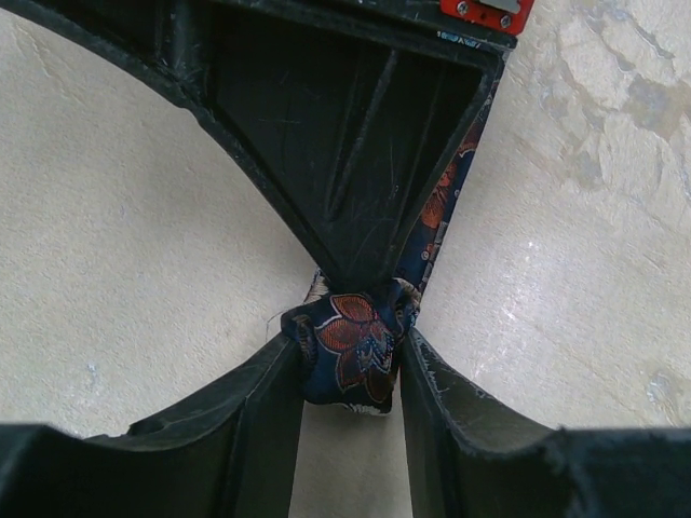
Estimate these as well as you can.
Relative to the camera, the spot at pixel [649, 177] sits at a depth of 0.182 m.
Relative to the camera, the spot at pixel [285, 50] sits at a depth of 0.099 m.
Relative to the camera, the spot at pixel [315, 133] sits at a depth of 0.110 m.
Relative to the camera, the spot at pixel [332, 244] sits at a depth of 0.127 m.
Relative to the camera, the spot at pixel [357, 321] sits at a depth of 0.127 m.
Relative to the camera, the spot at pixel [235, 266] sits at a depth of 0.165 m.
